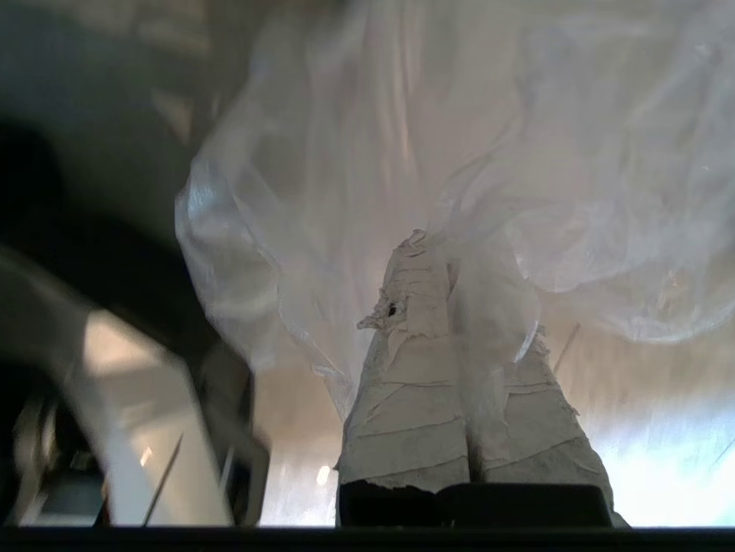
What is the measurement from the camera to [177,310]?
0.452 m

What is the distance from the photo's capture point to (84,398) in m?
0.416

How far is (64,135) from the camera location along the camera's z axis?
1.861 feet

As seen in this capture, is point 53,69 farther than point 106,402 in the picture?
Yes

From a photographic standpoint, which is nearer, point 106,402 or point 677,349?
point 106,402

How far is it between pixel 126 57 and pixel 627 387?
797mm

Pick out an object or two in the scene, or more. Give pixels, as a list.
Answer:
- trash bag [401,176]

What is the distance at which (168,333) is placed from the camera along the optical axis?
0.423 metres

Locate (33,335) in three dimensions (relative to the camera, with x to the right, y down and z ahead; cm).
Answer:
(-24.8, 4.4, 38.3)

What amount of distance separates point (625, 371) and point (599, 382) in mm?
42

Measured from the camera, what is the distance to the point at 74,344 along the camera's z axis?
1.278ft

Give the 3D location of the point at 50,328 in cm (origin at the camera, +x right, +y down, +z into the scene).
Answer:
(-23.4, 3.9, 38.0)

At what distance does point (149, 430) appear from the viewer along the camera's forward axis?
0.439m

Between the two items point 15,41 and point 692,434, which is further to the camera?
point 692,434

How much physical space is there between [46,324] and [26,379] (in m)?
0.061

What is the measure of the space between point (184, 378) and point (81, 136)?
0.325 meters

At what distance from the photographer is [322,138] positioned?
1.762 ft

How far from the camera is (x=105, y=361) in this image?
40.0 cm
